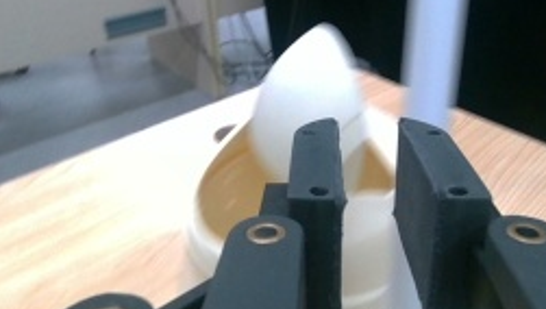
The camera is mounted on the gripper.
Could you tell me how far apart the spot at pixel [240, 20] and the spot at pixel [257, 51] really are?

0.5 feet.

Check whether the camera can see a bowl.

Yep.

